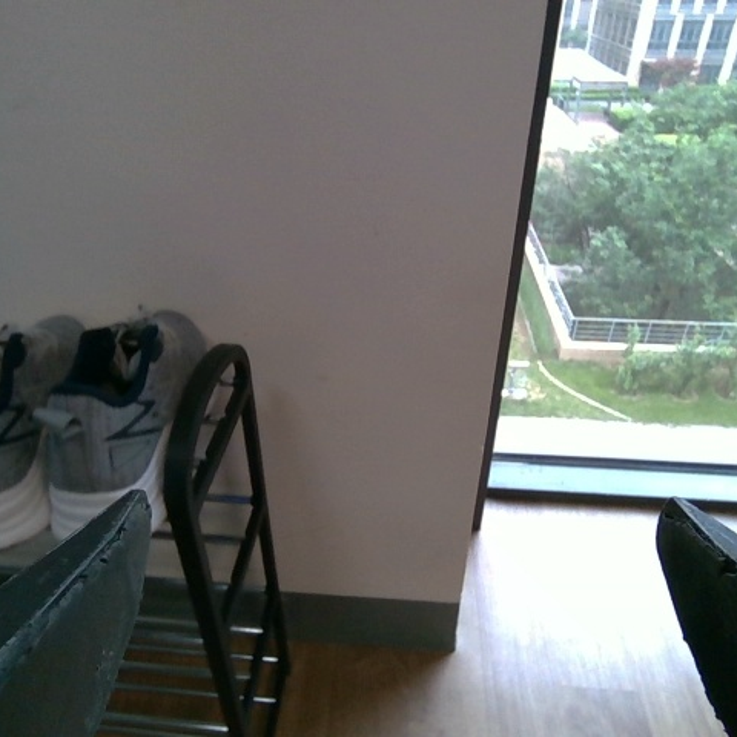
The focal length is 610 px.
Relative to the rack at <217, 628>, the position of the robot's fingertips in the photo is higher.
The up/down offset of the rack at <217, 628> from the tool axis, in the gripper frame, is 0.30 metres down.
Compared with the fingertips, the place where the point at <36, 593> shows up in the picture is lower.
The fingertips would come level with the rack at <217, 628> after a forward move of 0.21 metres.
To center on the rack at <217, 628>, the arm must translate left.
